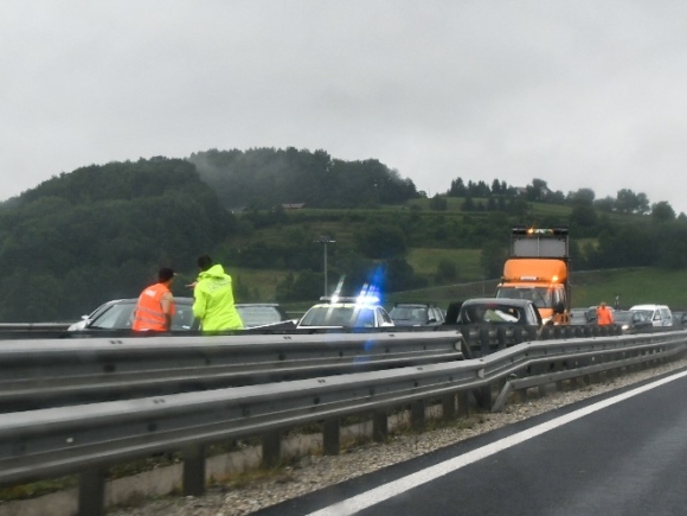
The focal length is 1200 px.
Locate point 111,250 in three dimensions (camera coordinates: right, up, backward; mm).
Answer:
(-5771, 177, -29886)

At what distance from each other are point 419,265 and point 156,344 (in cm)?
3791

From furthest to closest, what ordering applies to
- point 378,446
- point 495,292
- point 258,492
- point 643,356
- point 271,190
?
point 271,190 > point 495,292 > point 643,356 > point 378,446 > point 258,492

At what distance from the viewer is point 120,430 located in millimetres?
6198

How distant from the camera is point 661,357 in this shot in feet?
83.9

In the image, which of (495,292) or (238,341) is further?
(495,292)

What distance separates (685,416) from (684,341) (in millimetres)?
16296

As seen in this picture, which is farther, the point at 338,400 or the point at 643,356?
the point at 643,356

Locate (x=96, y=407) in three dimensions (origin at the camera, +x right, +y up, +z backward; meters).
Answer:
(-1.25, -0.75, -6.07)

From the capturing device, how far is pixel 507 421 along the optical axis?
12640mm

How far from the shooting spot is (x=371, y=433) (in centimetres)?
1046

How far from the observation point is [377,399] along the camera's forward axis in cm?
958

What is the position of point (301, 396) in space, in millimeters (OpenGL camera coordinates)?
(-290, -955, -8240)

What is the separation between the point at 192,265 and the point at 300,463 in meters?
22.9

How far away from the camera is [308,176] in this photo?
166 ft

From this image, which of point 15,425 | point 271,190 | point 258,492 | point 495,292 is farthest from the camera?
point 271,190

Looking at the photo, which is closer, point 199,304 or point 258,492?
point 258,492

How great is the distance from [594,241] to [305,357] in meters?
42.5

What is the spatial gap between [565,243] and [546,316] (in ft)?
13.4

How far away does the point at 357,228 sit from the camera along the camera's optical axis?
46435 mm

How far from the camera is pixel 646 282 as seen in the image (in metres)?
57.2

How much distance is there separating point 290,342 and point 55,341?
2.78 metres

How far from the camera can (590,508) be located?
736cm
